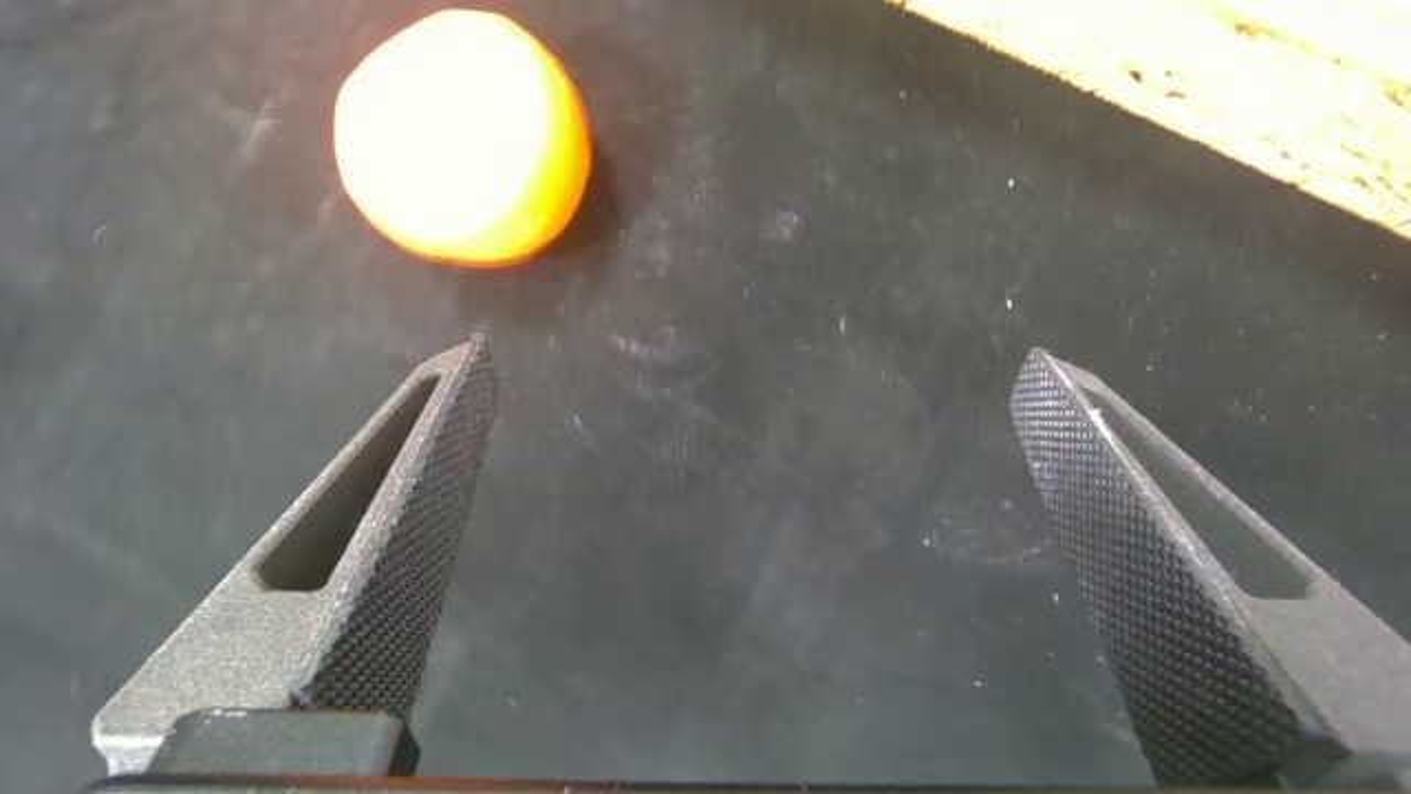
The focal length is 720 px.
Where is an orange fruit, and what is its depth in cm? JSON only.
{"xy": [464, 142], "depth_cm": 20.2}
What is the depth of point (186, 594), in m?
0.27
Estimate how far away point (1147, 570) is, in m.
0.09
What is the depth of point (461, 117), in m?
0.20
